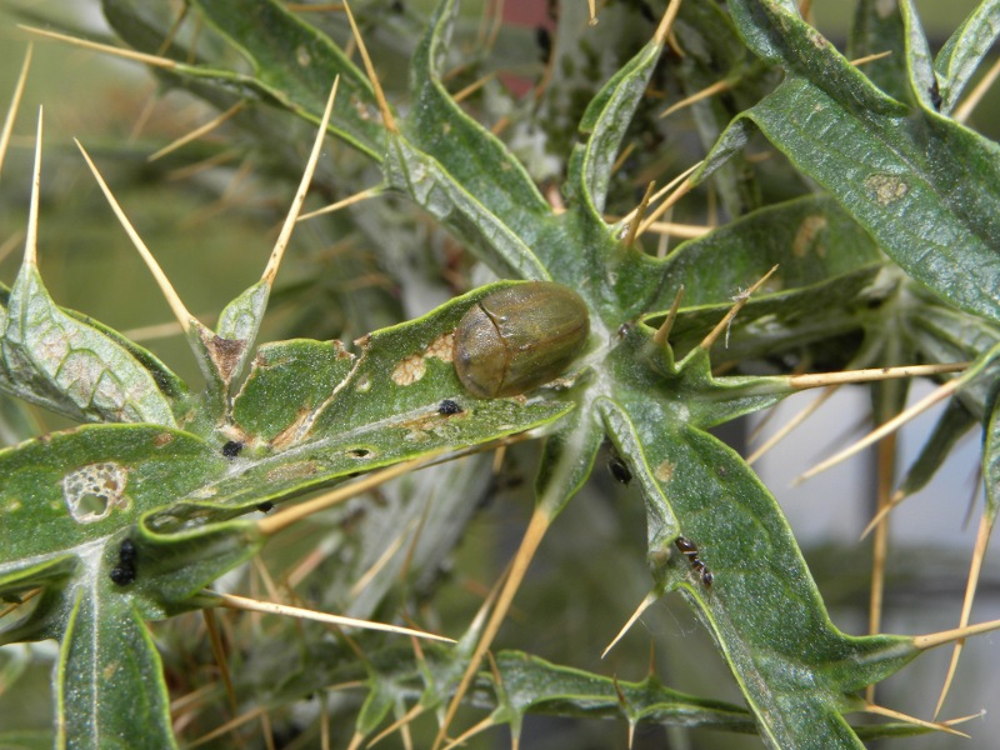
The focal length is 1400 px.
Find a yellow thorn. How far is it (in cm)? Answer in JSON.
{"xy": [313, 614], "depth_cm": 7.5}
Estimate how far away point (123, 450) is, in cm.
7.2
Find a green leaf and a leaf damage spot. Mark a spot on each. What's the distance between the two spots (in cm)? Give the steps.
Green leaf: at (604, 696), depth ≈ 8.8 cm
Leaf damage spot: at (95, 491), depth ≈ 7.2 cm
Difference across the image ≈ 3.1 cm
Depth difference = 8.8 − 7.2 = 1.6 cm
Straight-line distance = √(difference across the image² + depth difference²) = √(3.1² + 1.6²) = 3.5 cm
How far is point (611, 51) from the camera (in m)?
0.10
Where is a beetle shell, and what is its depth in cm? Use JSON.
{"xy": [519, 339], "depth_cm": 7.9}
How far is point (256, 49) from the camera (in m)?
0.10
